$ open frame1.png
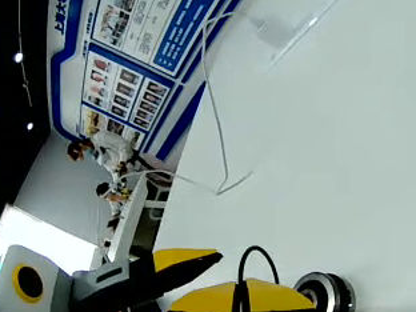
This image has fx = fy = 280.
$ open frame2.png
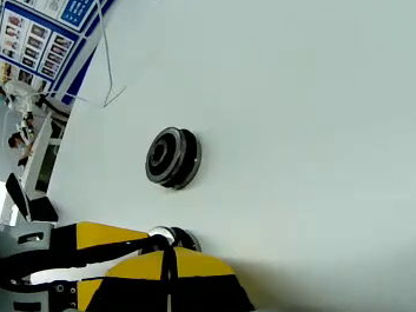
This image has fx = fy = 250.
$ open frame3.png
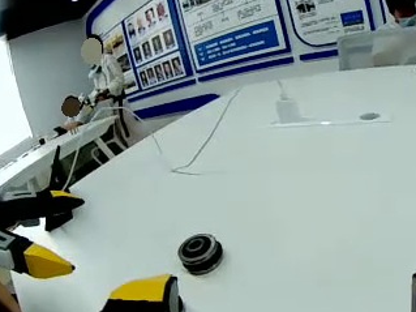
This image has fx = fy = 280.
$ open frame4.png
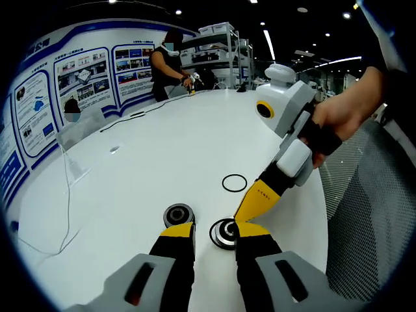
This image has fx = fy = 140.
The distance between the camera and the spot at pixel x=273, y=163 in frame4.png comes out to 4.6 inches.
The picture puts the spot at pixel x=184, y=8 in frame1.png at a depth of 85.6 inches.
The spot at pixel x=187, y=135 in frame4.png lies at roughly 16.9 inches from the camera.
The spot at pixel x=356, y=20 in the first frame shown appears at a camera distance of 9.8 inches.
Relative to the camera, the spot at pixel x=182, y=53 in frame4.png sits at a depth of 83.8 inches.
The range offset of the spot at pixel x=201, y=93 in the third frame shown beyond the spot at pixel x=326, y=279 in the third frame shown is 114.9 inches.
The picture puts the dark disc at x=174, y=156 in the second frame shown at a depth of 6.3 inches.
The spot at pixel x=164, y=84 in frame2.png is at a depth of 10.0 inches.
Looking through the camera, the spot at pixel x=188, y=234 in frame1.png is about 18.7 inches away.
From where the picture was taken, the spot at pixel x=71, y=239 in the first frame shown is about 150.9 inches away.
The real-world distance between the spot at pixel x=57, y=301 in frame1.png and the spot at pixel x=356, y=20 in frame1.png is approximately 14.9 inches.
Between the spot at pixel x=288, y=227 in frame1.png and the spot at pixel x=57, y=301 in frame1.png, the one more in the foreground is the spot at pixel x=57, y=301 in frame1.png.
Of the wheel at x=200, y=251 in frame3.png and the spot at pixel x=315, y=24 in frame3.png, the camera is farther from the spot at pixel x=315, y=24 in frame3.png.
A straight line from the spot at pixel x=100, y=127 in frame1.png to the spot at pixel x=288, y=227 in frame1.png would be 160.4 inches long.
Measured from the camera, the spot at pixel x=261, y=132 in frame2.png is 5.5 inches away.
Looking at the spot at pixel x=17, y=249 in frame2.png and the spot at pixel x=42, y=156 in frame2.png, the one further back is the spot at pixel x=42, y=156 in frame2.png.
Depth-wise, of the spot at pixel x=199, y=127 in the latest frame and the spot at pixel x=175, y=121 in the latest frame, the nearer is the spot at pixel x=199, y=127 in the latest frame.
